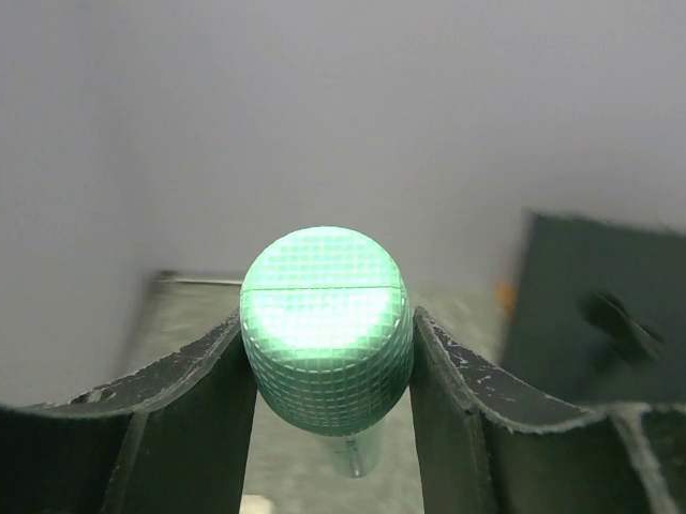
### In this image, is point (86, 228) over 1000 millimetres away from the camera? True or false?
False

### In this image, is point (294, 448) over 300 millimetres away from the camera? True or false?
True

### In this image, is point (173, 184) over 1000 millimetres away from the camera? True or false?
False

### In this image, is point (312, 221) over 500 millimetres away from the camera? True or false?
True

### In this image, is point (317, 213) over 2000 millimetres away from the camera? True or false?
False

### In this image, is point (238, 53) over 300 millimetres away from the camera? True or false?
True

